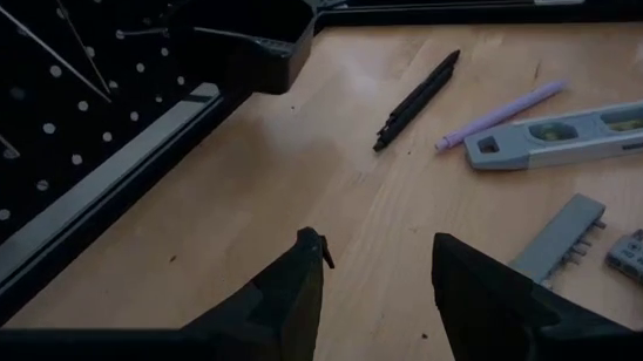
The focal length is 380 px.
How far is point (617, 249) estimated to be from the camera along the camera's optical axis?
0.20m

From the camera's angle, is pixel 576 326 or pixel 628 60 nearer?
pixel 576 326

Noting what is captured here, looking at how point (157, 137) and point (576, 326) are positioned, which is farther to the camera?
point (157, 137)

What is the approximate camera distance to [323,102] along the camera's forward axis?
41.1 cm

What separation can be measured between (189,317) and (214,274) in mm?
33

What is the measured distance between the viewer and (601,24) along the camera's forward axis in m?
0.39

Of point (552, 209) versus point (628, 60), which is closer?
point (552, 209)

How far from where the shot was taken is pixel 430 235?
0.828 feet

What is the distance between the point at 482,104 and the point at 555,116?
7.1cm

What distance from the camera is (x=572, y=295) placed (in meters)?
0.20

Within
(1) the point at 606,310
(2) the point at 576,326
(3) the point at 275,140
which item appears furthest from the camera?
(3) the point at 275,140

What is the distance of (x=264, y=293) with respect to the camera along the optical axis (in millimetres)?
69

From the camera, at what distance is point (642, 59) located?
1.092 feet

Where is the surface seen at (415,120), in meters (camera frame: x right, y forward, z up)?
(0.088, 0.349, 0.056)

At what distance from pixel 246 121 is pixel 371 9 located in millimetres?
255

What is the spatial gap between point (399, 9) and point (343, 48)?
0.09 metres

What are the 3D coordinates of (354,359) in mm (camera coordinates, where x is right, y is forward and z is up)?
(18, 205, -98)

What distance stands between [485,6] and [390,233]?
34.5cm

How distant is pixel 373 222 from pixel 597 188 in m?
0.15

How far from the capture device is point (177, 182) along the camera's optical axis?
36.9cm

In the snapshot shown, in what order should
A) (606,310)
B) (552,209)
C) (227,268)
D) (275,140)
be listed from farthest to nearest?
(275,140) → (227,268) → (552,209) → (606,310)

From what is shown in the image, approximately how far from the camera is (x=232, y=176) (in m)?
0.35

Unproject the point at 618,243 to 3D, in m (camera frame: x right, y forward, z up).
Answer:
(0.167, 0.202, -0.035)
